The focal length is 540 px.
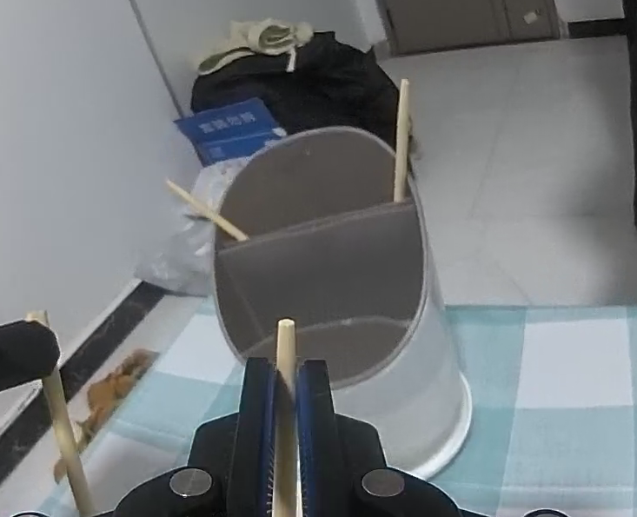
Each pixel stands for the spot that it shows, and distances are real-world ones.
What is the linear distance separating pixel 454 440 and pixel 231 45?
1.344 meters

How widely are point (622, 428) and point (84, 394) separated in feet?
3.634

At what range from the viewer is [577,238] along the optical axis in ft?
3.392

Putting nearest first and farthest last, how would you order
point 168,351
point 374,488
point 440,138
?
1. point 374,488
2. point 168,351
3. point 440,138

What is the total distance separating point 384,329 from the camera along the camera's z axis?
23.4 cm

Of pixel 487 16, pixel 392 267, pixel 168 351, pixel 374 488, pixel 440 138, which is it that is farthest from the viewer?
pixel 487 16

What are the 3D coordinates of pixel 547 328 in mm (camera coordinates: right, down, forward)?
(158, 49, 345)

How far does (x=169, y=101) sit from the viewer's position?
4.500 ft

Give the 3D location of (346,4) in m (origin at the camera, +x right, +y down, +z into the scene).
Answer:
(0.140, -1.167, 2.280)

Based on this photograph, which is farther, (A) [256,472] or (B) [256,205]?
(B) [256,205]

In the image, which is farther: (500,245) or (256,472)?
(500,245)

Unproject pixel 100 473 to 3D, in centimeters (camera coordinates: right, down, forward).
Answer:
(-15.8, 16.0, 34.8)

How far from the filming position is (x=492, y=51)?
2.187 meters

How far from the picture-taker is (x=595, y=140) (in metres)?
1.323

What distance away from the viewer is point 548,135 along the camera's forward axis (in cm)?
142.0

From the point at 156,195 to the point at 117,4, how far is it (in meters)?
0.515

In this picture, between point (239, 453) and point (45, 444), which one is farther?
point (45, 444)

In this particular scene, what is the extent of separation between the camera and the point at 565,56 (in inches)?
74.22

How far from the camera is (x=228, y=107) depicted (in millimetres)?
1298

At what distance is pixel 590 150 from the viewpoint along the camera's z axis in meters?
1.287

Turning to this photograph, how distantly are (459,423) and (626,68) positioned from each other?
6.159ft

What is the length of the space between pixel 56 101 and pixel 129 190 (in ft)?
0.982

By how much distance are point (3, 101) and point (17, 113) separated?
0.045 metres
